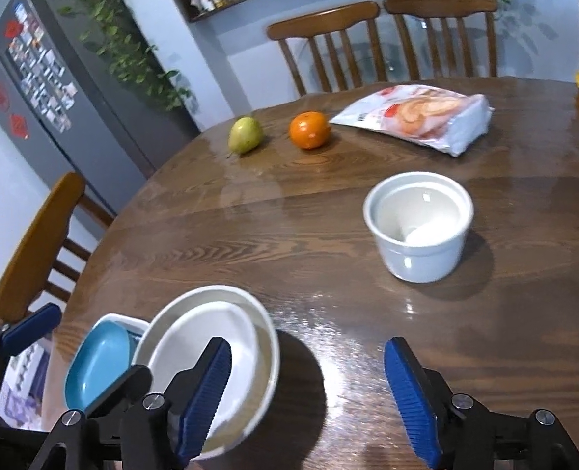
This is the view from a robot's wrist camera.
**Question:** Would pixel <94, 278> be more than 40 inches from the camera in this shot? Write 1 for yes and 0 for no.
**Answer:** 0

**Question:** Hey, which is nearer the camera, pixel <394, 112> or pixel <94, 134>? Tell me briefly.
**Answer:** Measured from the camera, the closer of pixel <394, 112> and pixel <94, 134> is pixel <394, 112>.

**Question:** Is pixel <501, 381> less than 3 inches from the camera? Write 1 for yes and 0 for no.
**Answer:** 0

**Question:** Let me check the distance from pixel <501, 381> to pixel <394, 112>. Answer in inches. Tell me briefly.
**Answer:** Measured in 3D, the distance from pixel <501, 381> to pixel <394, 112> is 13.3 inches.

**Question:** What is the depth value of pixel <262, 74>, in inches? Tell me briefly.
**Answer:** Along the camera's viewing axis, pixel <262, 74> is 53.6 inches out.

**Question:** Say whether pixel <288, 387> is located less than 5 inches from the camera that shot this. Write 1 for yes and 0 for no.
**Answer:** 0

**Question:** Need depth of pixel <292, 240> from the camera. Answer in inches. Tell me briefly.
**Answer:** From the lens, pixel <292, 240> is about 13.1 inches away.

**Question:** Distance, pixel <94, 278> to pixel <292, 240>, in inches? Tell me briefly.
**Answer:** The actual distance between pixel <94, 278> and pixel <292, 240> is close to 15.2 inches.

